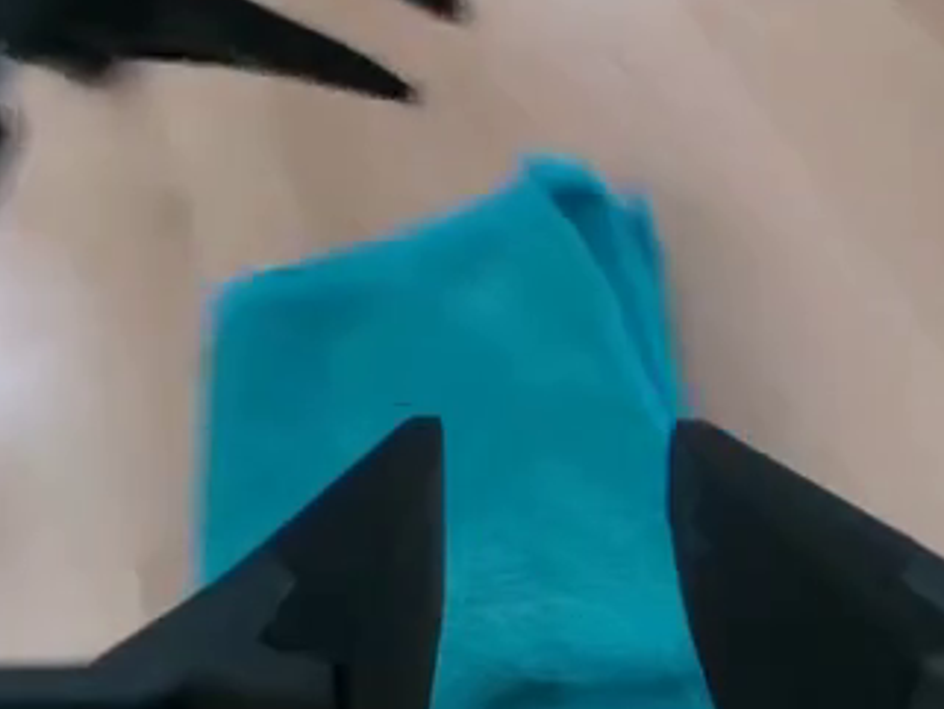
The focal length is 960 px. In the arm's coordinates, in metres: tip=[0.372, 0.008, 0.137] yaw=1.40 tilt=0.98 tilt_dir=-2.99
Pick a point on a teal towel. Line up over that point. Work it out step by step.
Teal towel: at (477, 319)
Going straight down, the gripper lands at: (793, 670)
Error right in the image ≈ -0.071 m
Error up in the image ≈ 0.100 m
Image right, in the arm's axes = (cos(yaw), sin(yaw)) = (cos(1.40), sin(1.40)) = (0.170, 0.985)
Image up, in the arm's axes = (-sin(yaw), cos(yaw)) = (-0.985, 0.170)
Move = error right × image right + error up × image up = -0.071 × (0.170, 0.985) + 0.100 × (-0.985, 0.170) = (-0.111, -0.053) m
Goal = tip + move = (0.372, 0.008) + (-0.111, -0.053) = (0.261, -0.045) m
Length of the move = √((-0.111)² + (-0.053)²) = 0.123 m
Lined up before the move (within 0.02 m)? 0.123 ≥ 0.02, so no
